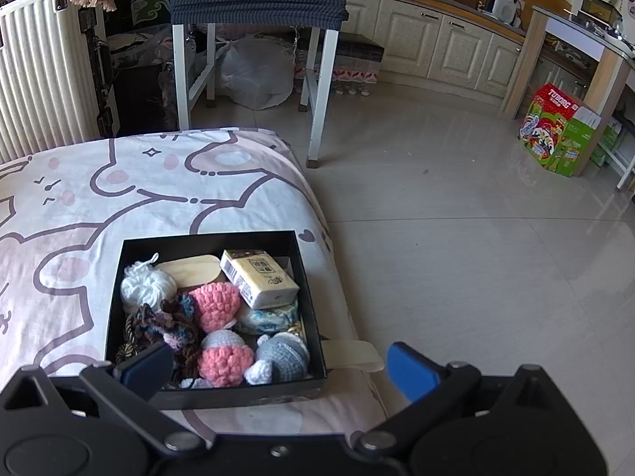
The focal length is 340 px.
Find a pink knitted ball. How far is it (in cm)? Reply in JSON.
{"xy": [217, 300], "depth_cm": 32.3}
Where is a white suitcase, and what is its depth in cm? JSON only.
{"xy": [32, 63], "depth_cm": 45.1}
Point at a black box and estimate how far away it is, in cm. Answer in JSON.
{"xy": [279, 244], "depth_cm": 39.6}
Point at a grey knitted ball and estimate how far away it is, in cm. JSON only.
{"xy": [287, 353], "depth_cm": 30.2}
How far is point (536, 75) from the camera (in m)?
1.31
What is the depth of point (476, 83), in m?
1.47
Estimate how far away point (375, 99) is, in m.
1.28
